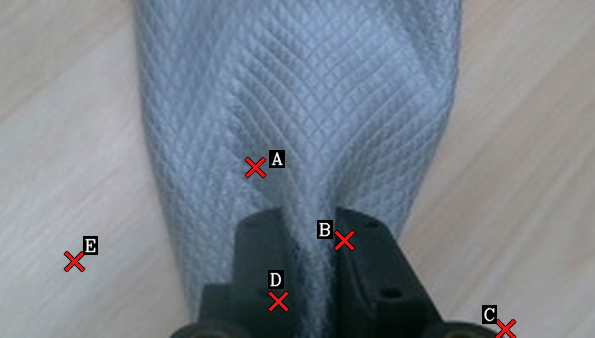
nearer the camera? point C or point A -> point A
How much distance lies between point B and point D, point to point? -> 2.1 centimetres
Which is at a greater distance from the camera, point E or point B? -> point E
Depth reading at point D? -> 7.3 centimetres
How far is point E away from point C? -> 10.3 centimetres
